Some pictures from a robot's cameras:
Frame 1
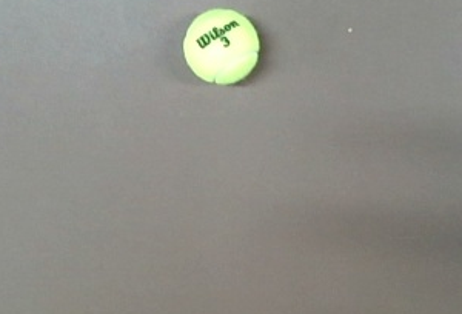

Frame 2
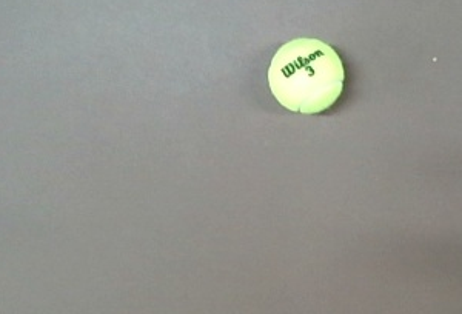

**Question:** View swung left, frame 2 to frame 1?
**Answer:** No.

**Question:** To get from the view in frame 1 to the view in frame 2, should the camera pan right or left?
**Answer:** Left.

